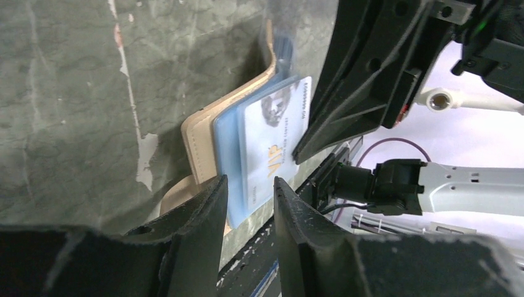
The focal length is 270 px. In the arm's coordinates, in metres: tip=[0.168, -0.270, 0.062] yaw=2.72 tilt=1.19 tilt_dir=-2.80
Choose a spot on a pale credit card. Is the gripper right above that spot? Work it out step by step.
Pale credit card: at (272, 133)
Where the gripper would land: (182, 168)
Offset right in the picture ≈ 0.019 m
Offset up in the picture ≈ 0.025 m
Picture right, in the arm's axes = (cos(yaw), sin(yaw)) = (cos(2.72), sin(2.72)) = (-0.912, 0.409)
Picture up, in the arm's axes = (-sin(yaw), cos(yaw)) = (-0.409, -0.912)
Move = offset right × picture right + offset up × picture up = 0.019 × (-0.912, 0.409) + 0.025 × (-0.409, -0.912) = (-0.028, -0.015) m
Target = tip + move = (0.168, -0.270) + (-0.028, -0.015) = (0.140, -0.285) m
Distance to move = √((-0.028)² + (-0.015)²) = 0.032 m
Lined up (within 0.02 m)? 0.032 ≥ 0.02, so no
